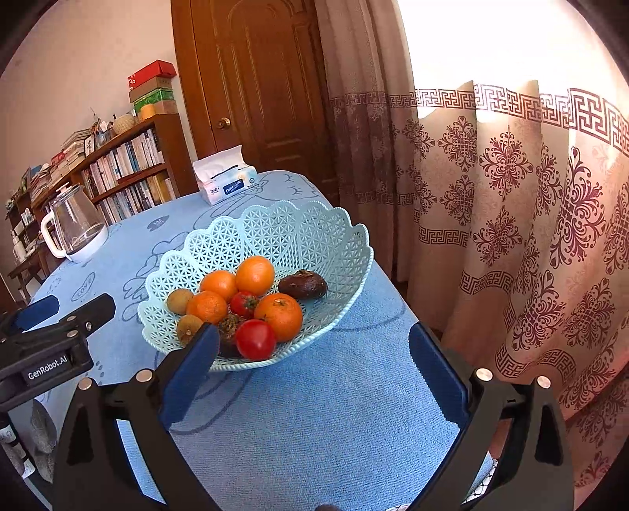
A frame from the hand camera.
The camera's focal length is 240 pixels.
- In a horizontally flipped copy of this photo, is the small brown fruit near (177, 300) to the left or right of the dark fruit near (304, 284)?
(A) left
(B) right
- B
- In the camera view, does sliding the small brown fruit near (177, 300) away from the dark fruit near (304, 284) mean moving it right or left?
(A) right
(B) left
- B
